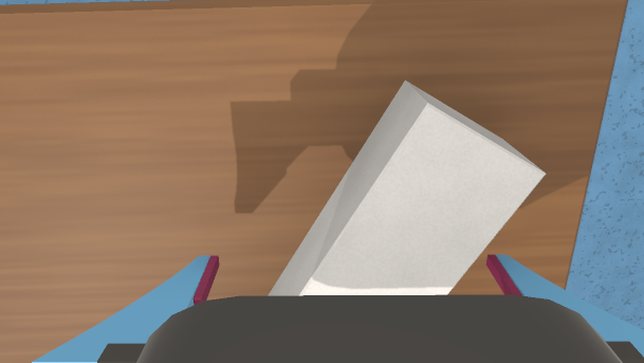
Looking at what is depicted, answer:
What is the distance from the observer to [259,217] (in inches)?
6.14

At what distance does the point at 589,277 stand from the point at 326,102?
1.100 metres

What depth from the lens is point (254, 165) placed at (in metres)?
0.149

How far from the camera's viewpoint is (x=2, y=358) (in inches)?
6.99

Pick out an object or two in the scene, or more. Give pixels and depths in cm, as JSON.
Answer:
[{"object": "block", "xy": [411, 205], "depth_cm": 12.1}]

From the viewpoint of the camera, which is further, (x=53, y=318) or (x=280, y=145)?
(x=53, y=318)

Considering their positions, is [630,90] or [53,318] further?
[630,90]

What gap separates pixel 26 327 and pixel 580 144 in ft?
0.677

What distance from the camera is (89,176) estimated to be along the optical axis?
14.9 cm

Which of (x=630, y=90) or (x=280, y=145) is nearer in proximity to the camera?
(x=280, y=145)

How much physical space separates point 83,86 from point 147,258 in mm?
61

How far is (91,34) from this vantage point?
13.2cm

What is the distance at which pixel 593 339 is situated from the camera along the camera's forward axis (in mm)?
76

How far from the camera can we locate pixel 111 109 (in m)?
0.141

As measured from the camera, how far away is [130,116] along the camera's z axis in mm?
142

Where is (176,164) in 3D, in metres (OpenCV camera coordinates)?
(-0.047, -0.005, 0.148)

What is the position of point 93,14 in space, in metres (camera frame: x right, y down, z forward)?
(-0.065, -0.047, 0.130)

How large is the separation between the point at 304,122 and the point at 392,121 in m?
0.029
